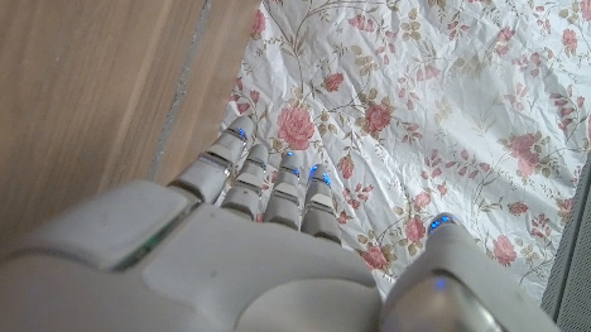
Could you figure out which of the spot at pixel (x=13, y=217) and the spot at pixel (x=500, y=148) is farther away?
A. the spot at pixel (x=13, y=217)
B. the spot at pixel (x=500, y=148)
B
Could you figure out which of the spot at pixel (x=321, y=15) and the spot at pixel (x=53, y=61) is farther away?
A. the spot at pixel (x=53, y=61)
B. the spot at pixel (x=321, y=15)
B
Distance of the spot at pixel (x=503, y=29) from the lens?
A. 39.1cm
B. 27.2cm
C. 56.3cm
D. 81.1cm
C
